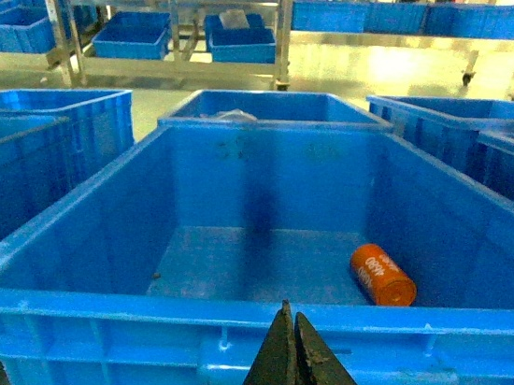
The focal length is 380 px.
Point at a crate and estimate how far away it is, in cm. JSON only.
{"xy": [127, 306], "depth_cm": 14.8}
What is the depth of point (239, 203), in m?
0.56
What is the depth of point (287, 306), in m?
0.10
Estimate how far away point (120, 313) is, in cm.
14.4
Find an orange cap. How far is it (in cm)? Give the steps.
Pixel: (384, 280)
Edge pixels: (367, 291), (395, 265)
Size in pixels = sqrt((395 - 367)**2 + (291 - 265)**2) = 38 px
Physical size ~ 4.1 cm
Distance = focal length * physical size / size in pixels = 380 * 4.1 / 38 = 41.0 cm
